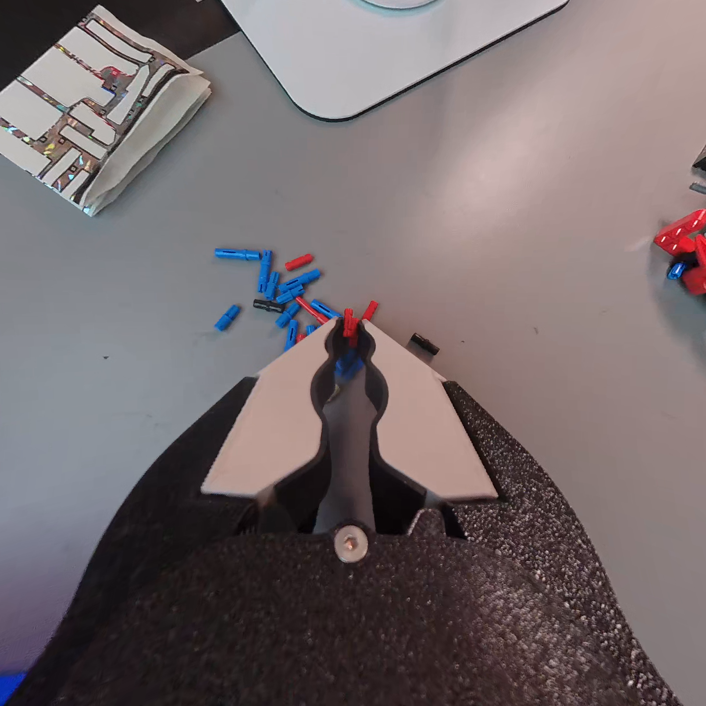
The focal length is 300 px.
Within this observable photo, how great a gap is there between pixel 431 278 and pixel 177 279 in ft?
0.47

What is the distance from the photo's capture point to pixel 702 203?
0.19m

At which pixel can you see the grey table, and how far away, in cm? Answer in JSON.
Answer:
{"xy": [478, 198], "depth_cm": 18.1}

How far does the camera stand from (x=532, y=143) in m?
0.19

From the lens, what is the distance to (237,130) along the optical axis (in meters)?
0.18

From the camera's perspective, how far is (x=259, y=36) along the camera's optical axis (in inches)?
7.27

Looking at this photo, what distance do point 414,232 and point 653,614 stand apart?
0.768ft

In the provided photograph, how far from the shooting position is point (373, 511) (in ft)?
0.49

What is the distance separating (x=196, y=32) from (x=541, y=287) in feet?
0.87

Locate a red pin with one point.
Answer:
[348, 324]

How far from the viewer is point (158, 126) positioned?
0.17m

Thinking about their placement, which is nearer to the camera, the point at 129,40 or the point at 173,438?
the point at 173,438

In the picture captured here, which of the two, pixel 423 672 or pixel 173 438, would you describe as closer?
pixel 423 672

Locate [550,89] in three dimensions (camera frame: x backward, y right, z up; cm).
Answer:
(-19.5, 13.0, 17.3)

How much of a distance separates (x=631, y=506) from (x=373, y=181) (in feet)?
0.75

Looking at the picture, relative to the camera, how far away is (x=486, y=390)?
0.16 metres

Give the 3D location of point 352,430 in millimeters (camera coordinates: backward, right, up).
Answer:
(-155, 0, -41)

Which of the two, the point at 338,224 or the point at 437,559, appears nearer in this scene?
the point at 437,559

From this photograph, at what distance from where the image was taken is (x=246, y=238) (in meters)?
0.17
